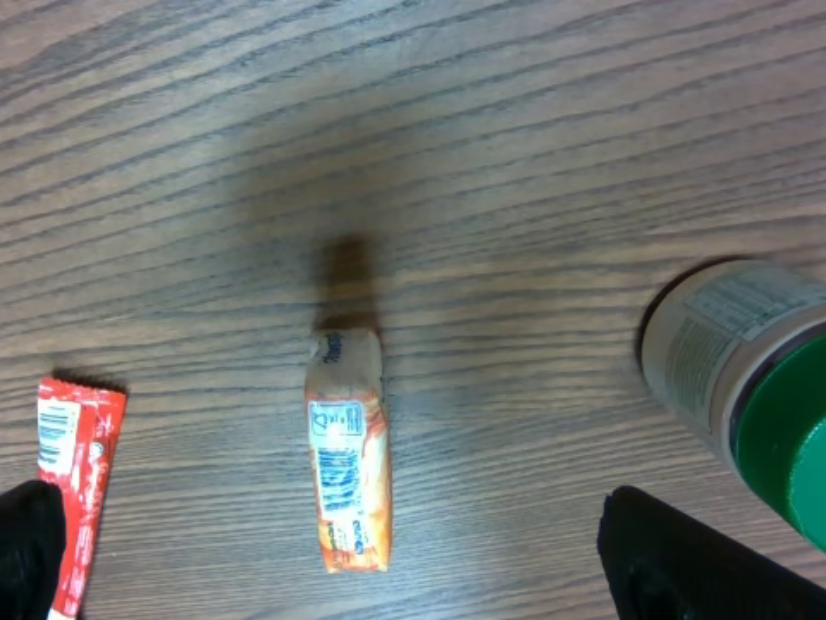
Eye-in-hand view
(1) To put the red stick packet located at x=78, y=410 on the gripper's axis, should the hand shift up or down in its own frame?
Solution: down
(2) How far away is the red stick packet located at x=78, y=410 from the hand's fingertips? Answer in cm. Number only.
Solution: 16.9
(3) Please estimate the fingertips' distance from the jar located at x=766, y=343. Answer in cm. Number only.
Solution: 14.3
